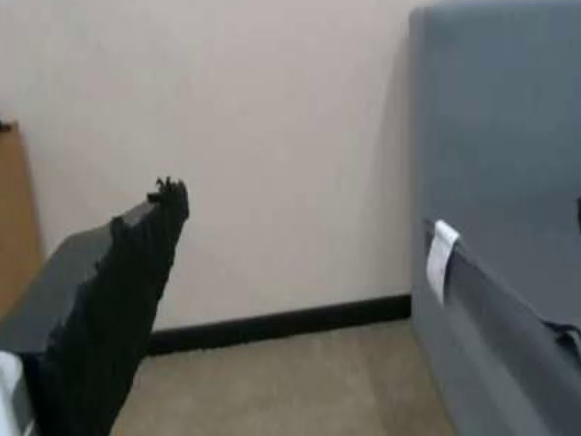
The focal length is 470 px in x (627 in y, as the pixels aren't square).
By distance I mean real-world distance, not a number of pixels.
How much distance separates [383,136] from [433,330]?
0.35m

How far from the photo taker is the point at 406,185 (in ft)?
3.60

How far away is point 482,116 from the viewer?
89.1 centimetres

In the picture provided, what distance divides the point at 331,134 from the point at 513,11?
16.70 inches

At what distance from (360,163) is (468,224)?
35.3cm

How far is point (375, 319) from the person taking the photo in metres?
1.16

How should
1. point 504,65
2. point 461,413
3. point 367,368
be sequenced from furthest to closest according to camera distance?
point 367,368 > point 504,65 > point 461,413

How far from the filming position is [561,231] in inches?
27.56

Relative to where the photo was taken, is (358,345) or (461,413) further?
(358,345)

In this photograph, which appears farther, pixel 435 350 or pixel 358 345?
pixel 358 345

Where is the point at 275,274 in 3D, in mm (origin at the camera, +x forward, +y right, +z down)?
(1125, -33, 100)

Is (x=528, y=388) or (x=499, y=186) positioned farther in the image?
(x=499, y=186)

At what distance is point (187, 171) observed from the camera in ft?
3.49

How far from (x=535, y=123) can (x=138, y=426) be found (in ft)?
2.97

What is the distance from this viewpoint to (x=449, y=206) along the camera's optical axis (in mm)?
909

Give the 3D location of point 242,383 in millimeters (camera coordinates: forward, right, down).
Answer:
(1030, -99, 266)

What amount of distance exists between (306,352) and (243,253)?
0.745 ft

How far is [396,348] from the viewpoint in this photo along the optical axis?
1.07 metres

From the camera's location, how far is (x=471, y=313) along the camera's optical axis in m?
0.65

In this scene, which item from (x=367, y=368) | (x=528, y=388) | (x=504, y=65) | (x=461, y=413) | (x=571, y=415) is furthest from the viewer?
(x=367, y=368)

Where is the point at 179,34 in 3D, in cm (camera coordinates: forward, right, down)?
(100.3, -22.8, -29.0)

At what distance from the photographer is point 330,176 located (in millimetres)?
1082

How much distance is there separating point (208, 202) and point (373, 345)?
17.84 inches
